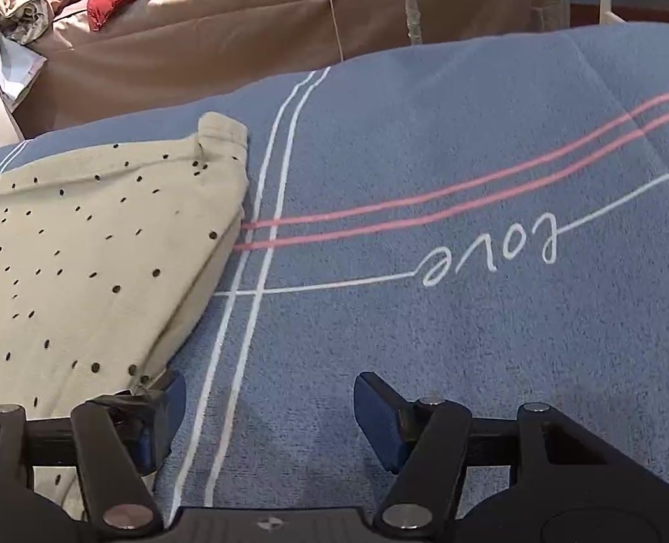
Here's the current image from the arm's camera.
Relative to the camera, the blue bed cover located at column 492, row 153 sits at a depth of 22.0cm.
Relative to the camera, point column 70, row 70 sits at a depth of 96.9cm.
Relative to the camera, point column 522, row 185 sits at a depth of 20.0cm.
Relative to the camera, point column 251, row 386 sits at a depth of 18.6cm.
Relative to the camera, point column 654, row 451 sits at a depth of 11.1cm.
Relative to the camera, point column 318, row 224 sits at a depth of 23.4cm.
